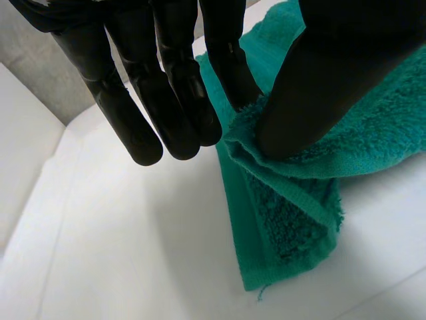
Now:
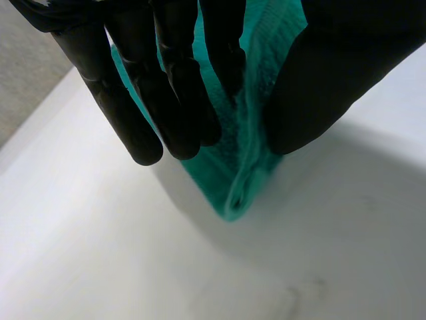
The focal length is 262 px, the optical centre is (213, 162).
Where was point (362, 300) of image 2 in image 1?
out of view
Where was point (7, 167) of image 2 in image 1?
[89, 130]
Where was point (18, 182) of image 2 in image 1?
[100, 147]
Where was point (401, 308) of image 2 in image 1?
out of view
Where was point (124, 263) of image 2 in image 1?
[223, 264]
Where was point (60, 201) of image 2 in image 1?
[148, 180]
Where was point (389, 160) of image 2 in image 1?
out of view
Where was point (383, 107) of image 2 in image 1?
out of view
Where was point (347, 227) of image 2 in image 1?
out of view
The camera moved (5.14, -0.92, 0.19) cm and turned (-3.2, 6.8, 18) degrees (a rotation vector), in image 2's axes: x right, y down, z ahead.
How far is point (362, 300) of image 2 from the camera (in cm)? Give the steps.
Same point in image 1: out of view, so can't triangulate
Depth ~ 9.0 cm
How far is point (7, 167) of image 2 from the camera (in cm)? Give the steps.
Same point in image 1: (89, 130)
Lens distortion: small
Without the rotation = (89, 130) rotated by (3.2, -6.8, -18) degrees = (42, 161)
Shift in x = 42 - 7 = 35 px
Pixels from centre = 42 - 213 = -171 px
Depth = (focal length * move right - pixels from centre * move ahead) / shift = (262 * 5.14 - (-171) * 0.19) / 35 = (1346.68 - (-32.49)) / 35 = 1379.17 / 35 = 39.4 cm
